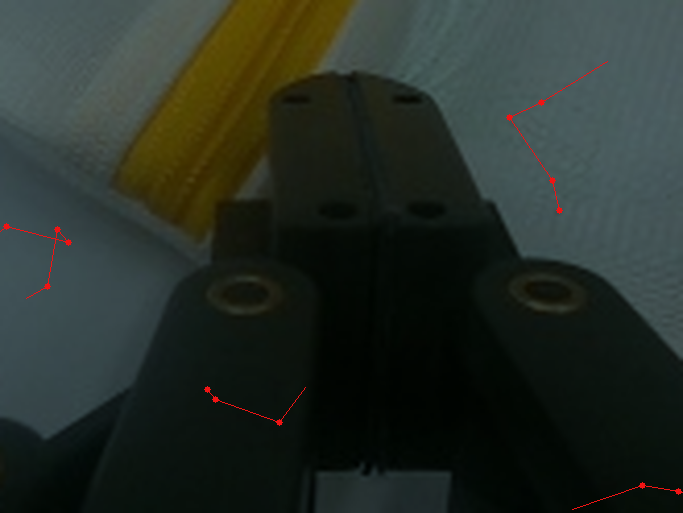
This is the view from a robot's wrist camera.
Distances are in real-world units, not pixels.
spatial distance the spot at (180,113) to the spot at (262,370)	45 mm.
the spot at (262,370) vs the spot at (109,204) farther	The spot at (109,204).
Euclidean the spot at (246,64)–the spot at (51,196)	30 mm.
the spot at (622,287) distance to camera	102 mm.
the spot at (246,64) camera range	101 mm.
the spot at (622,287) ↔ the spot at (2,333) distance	70 mm.
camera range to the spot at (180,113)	102 mm.
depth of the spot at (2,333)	101 mm.
